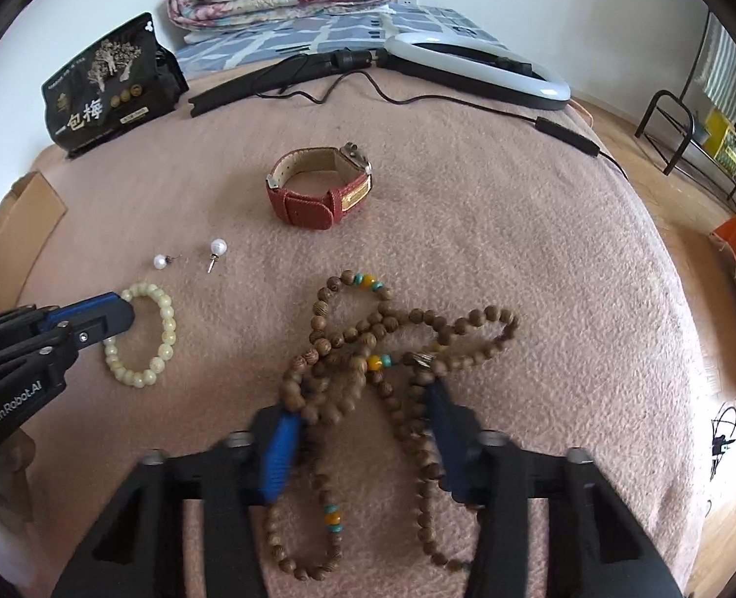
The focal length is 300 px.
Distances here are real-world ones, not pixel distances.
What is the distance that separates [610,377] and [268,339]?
0.17 meters

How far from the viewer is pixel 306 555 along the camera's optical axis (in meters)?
0.08

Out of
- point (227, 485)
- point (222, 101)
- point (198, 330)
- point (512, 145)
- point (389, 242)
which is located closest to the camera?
point (227, 485)

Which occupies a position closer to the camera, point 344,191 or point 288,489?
point 288,489

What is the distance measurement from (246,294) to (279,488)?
0.09m

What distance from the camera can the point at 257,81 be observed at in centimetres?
24.3

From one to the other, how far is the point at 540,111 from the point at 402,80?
154mm

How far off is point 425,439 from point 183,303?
131mm

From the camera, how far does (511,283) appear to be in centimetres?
13.7

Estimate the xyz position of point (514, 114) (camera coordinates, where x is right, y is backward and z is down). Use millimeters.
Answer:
(140, -225, -176)

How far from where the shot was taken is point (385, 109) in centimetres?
22.0

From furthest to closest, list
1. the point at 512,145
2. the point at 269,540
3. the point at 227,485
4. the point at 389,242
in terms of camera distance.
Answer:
the point at 512,145, the point at 389,242, the point at 269,540, the point at 227,485

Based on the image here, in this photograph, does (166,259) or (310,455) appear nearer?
(310,455)

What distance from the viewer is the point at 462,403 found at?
11.2 centimetres

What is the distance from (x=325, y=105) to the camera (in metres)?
0.23

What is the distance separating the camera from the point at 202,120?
0.23m

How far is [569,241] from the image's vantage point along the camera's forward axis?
151 mm

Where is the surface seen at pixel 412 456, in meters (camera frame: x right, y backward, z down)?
(0.017, -0.103, 0.060)

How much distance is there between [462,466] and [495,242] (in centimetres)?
11.8

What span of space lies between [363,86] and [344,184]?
16.2 cm

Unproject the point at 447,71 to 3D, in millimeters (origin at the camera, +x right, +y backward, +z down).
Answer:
(81, -234, -231)

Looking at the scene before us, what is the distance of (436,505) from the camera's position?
0.305ft

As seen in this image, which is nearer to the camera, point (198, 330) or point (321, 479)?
point (321, 479)
